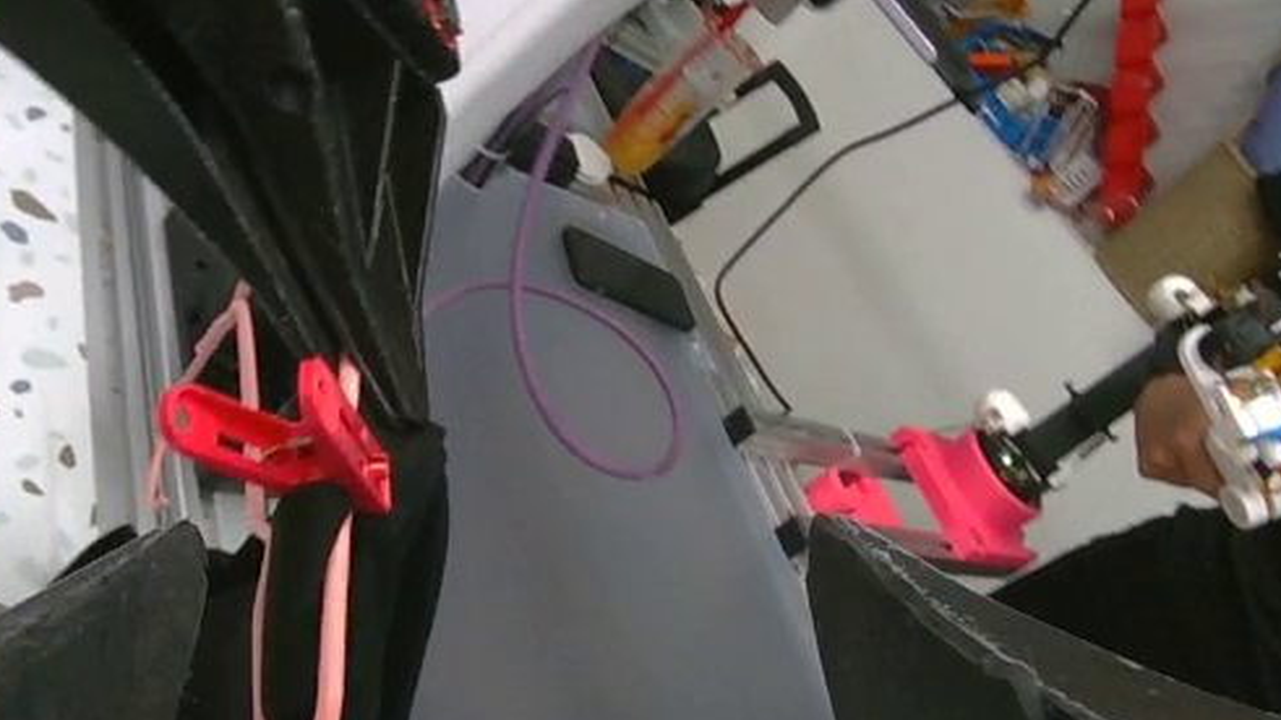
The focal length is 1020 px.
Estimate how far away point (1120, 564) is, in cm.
105.8
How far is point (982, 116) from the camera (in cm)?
249.2
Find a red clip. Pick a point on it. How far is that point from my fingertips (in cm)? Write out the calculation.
Where the fingertips would meet: at (508, 528), depth ≈ 14.8 cm
Red clip: at (330, 444), depth ≈ 18.0 cm
Ahead = object depth - fingertip depth = 18.0 - 14.8 = 3.2 cm
Right of the fingertips ≈ -3.3 cm
Down from the fingertips ≈ -1.0 cm
Total distance = sqrt(ahead^2 + right^2 + down^2) = sqrt(3.2^2 + (-3.3)^2 + (-1.0)^2) = 4.7 cm
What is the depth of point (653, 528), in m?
0.739
